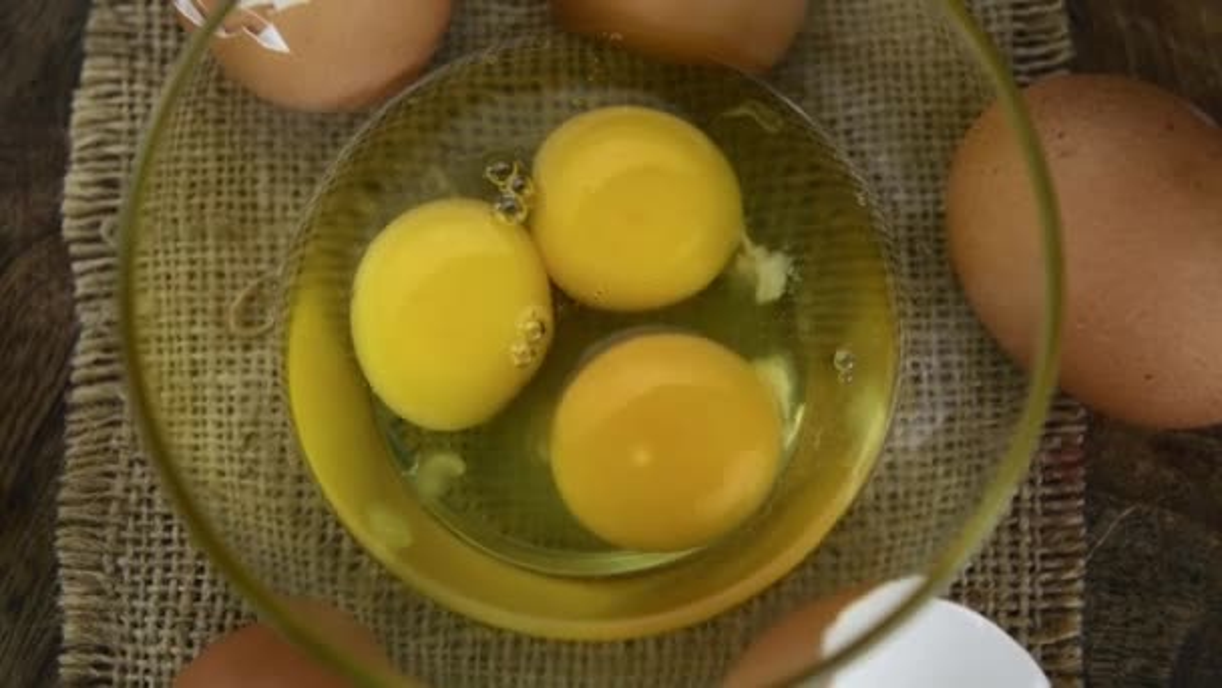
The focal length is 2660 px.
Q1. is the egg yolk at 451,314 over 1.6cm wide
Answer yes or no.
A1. yes

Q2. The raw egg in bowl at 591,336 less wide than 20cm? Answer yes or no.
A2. yes

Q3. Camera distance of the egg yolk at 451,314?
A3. ~41.9cm

